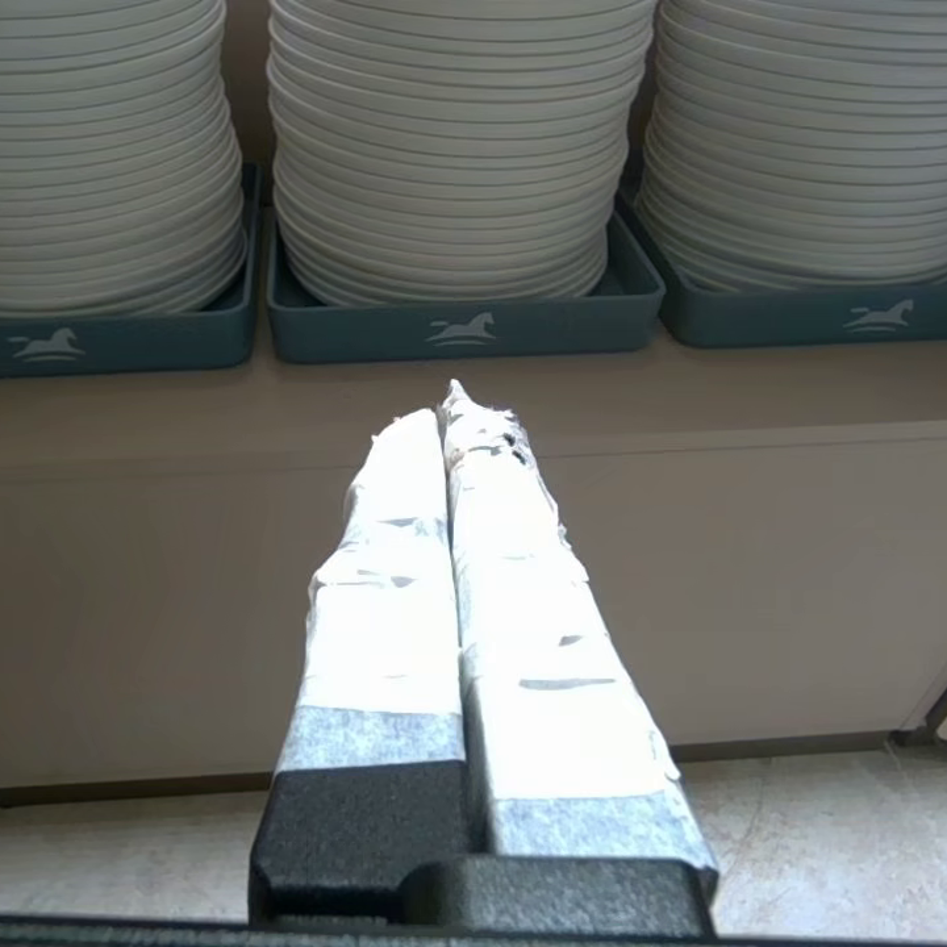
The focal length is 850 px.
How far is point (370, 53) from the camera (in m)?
0.45
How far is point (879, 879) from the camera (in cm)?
67.0
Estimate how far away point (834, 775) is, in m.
0.73
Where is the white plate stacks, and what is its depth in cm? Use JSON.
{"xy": [447, 145], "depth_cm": 46.7}
